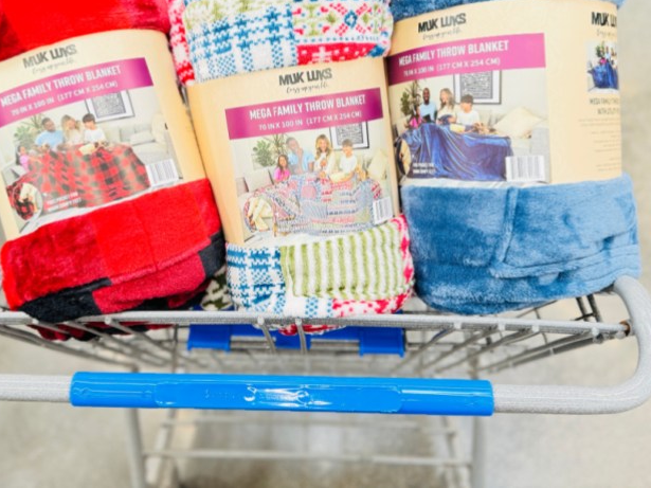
From the camera, how far is the blue plastic cart handle, in cm?
Approximately 66.2 cm.
Quick one: depth of the spot at (x=420, y=228), in cm?
Approximately 70.8 cm.
What distance separates the rolled red blanket seen at (x=104, y=146) from the camera, in cm?
Approximately 67.4 cm.
Depth of the cart handle bar from the viewer, in cm?
Approximately 66.3 cm.
From the camera, how far is the spot at (x=517, y=216), in cm?
Approximately 66.9 cm.
